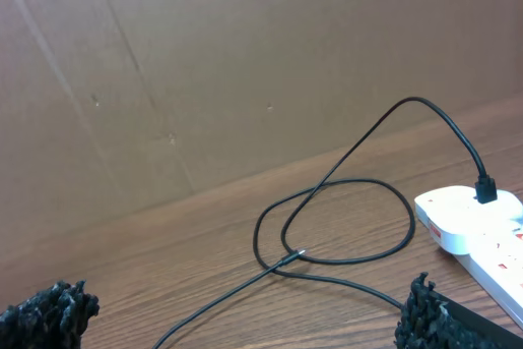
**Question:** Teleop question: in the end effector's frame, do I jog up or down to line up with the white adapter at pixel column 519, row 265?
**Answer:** Down.

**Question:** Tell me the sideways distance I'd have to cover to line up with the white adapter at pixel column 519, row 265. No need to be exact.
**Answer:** Right: 8 in.

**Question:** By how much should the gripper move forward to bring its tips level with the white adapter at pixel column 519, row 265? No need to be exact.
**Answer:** 5 in.

